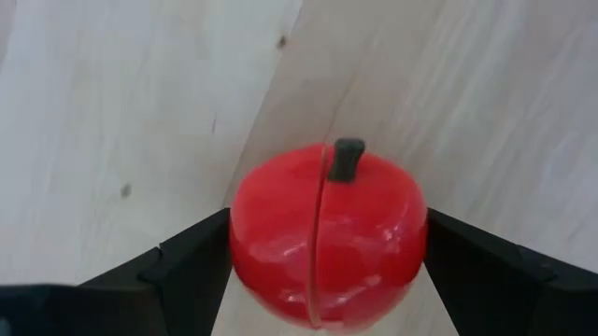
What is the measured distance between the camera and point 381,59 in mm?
111

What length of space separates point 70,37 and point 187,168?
6.2 cm

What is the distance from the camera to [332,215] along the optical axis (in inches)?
3.08

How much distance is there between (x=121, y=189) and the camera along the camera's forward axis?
0.12 m

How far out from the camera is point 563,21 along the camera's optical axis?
10.9cm

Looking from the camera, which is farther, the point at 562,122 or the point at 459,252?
the point at 562,122

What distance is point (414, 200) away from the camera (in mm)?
86

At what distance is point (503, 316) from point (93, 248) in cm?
14.2

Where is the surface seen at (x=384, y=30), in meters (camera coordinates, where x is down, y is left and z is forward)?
(-0.051, -0.030, 0.109)

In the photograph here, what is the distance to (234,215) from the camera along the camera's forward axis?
0.09 meters

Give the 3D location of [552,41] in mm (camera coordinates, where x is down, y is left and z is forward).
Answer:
(-48, -93, 110)

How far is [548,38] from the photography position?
0.11 meters

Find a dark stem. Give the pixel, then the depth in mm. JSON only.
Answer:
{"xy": [348, 160], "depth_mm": 82}

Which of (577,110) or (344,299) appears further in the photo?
(577,110)

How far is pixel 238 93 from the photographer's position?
0.368ft

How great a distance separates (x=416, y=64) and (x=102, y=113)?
0.12m
